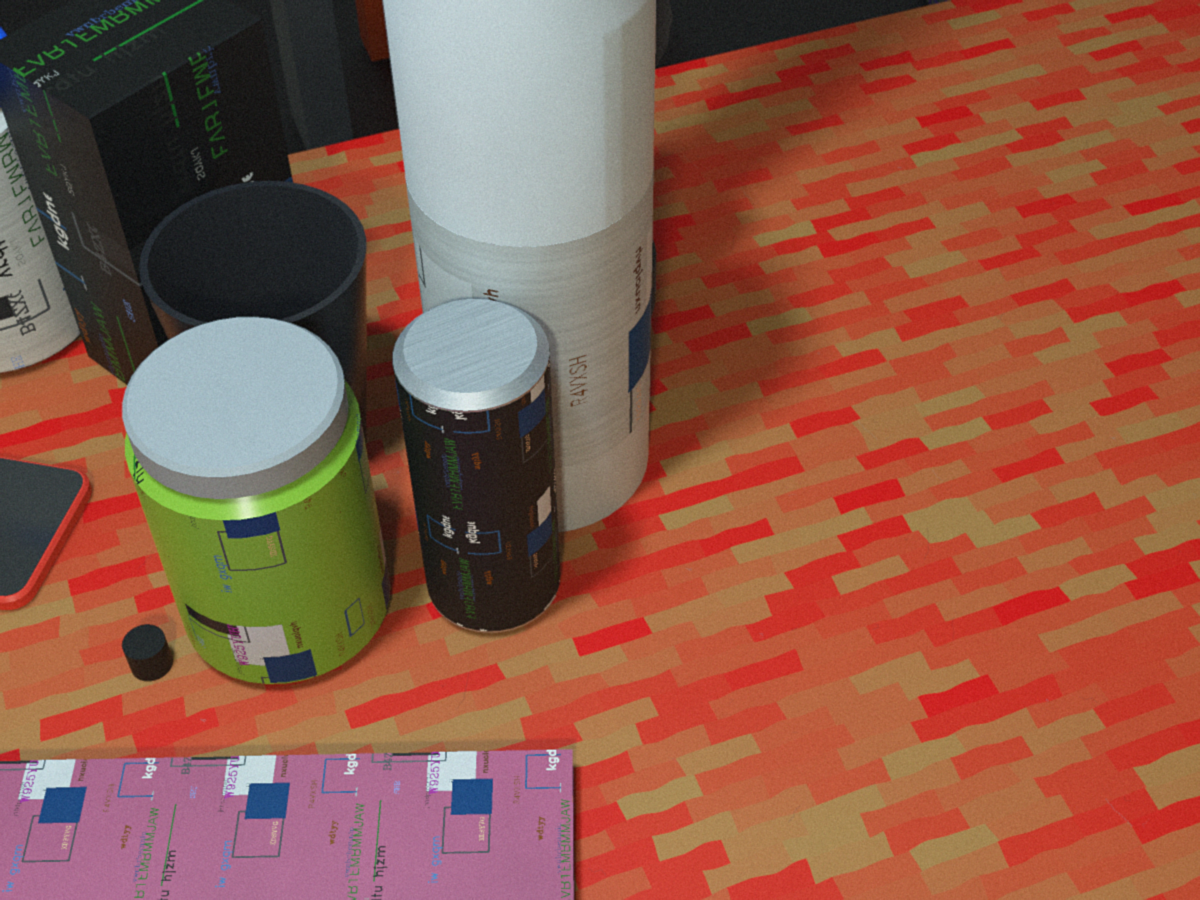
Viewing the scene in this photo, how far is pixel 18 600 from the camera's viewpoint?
0.64 m

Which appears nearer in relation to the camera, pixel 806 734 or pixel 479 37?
pixel 479 37

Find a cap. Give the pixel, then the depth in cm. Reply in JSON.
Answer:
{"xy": [147, 652], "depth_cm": 60.7}

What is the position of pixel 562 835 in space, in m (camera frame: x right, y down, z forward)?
(-0.013, 0.133, 0.558)

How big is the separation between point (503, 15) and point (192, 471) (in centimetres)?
17.6

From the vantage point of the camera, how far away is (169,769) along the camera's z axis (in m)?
0.58

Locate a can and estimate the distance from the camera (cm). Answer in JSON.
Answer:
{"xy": [481, 461], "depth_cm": 54.9}

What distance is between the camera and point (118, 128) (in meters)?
0.59

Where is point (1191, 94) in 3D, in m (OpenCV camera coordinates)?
(0.312, -0.187, 0.853)

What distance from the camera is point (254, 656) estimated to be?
594 millimetres

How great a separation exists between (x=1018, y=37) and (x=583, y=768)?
0.51 metres

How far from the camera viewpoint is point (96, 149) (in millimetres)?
591

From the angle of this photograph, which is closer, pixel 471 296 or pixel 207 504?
pixel 207 504

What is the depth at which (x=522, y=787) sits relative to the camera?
1.870 feet

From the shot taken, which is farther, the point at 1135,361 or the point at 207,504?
the point at 1135,361

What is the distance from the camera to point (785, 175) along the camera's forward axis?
0.81 m

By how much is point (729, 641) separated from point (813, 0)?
1.98m

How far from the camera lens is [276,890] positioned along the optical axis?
0.55 metres

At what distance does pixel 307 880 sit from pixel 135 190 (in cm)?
26.5
